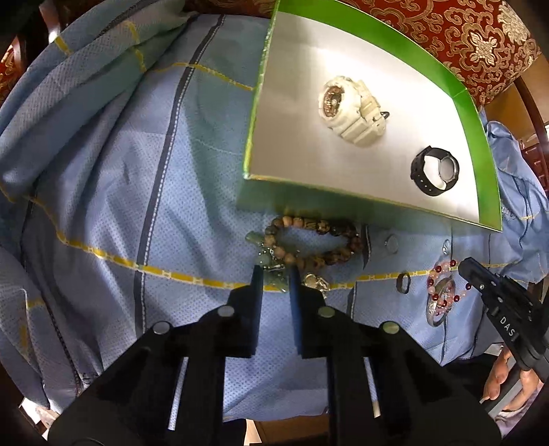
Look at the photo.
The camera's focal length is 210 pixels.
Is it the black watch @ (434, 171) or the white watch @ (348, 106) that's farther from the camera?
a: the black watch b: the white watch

a

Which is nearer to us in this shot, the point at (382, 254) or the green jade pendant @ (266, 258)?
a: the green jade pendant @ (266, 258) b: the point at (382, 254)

a

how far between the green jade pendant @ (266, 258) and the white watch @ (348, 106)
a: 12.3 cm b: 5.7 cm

a

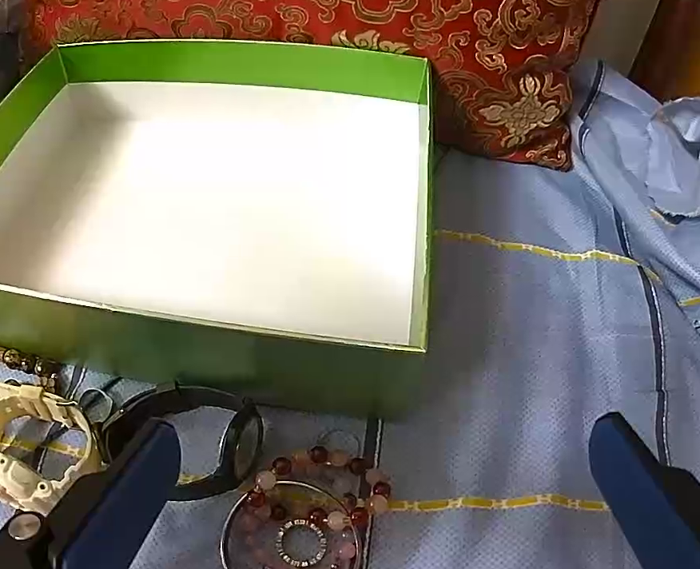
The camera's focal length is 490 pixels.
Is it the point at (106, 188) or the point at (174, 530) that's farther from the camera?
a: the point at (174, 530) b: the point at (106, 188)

b

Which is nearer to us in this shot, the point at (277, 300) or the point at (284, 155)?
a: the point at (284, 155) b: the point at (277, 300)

b

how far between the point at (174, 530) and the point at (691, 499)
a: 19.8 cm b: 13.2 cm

a

